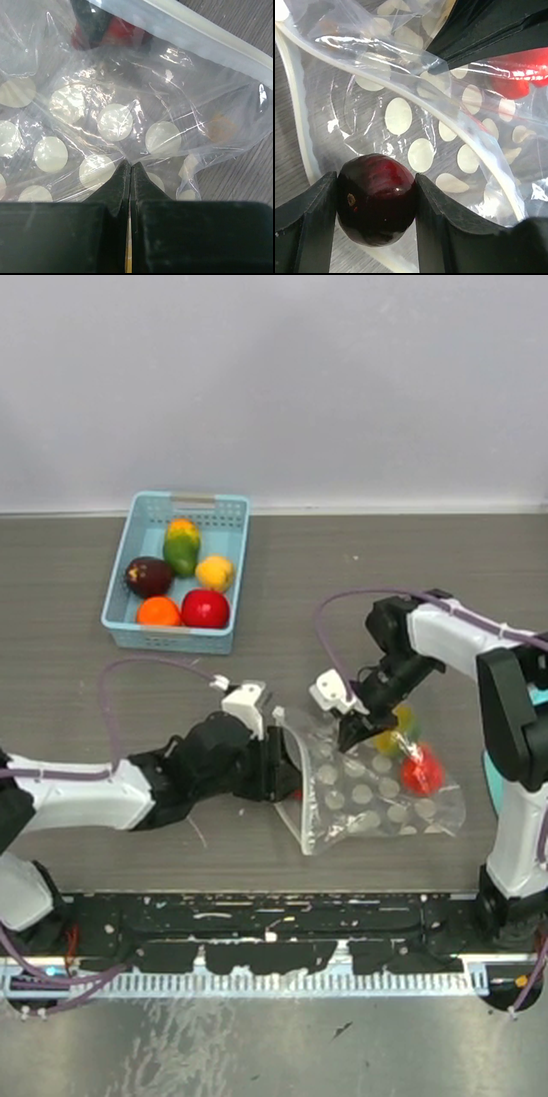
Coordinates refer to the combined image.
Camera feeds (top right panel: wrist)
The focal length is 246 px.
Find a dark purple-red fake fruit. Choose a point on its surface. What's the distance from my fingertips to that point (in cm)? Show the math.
Where the fingertips would meet: at (375, 177), depth ~ 14.9 cm
Dark purple-red fake fruit: at (376, 215), depth ~ 12.1 cm
Ahead = object depth - fingertip depth = 12.1 - 14.9 = -2.8 cm
Right of the fingertips ~ 0.1 cm
Down from the fingertips ~ 1.6 cm
Distance = sqrt(ahead**2 + right**2 + down**2) = sqrt((-2.8)**2 + 0.1**2 + 1.6**2) = 3.2 cm
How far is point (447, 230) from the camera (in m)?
0.073
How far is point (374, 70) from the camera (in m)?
0.180
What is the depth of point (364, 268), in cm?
18.9
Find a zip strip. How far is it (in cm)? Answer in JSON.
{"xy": [298, 118], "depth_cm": 15.7}
